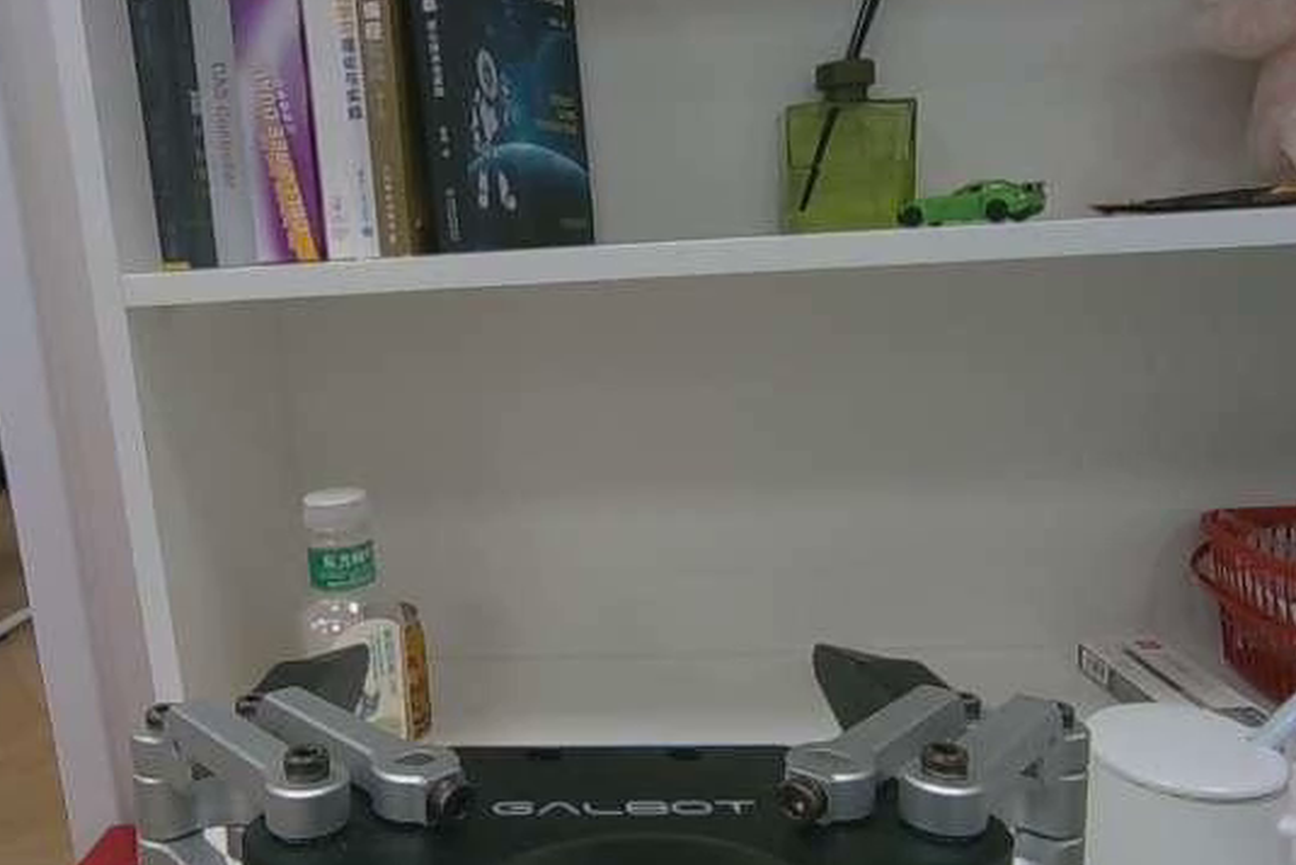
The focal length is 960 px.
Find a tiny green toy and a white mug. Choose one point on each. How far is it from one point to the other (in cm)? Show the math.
Tiny green toy: pixel (975, 202), depth ≈ 50.4 cm
White mug: pixel (1195, 832), depth ≈ 40.6 cm
Offset in the image plane ≈ 29.8 cm
Depth offset = 50.4 - 40.6 = 9.8 cm
Total distance = √(offset in the image plane² + depth offset²) = √(29.8² + 9.8²) = 31.4 cm
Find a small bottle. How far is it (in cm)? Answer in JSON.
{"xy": [342, 604], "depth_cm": 55.8}
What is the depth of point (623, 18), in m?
0.663
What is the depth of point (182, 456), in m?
0.563
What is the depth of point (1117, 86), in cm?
65.2
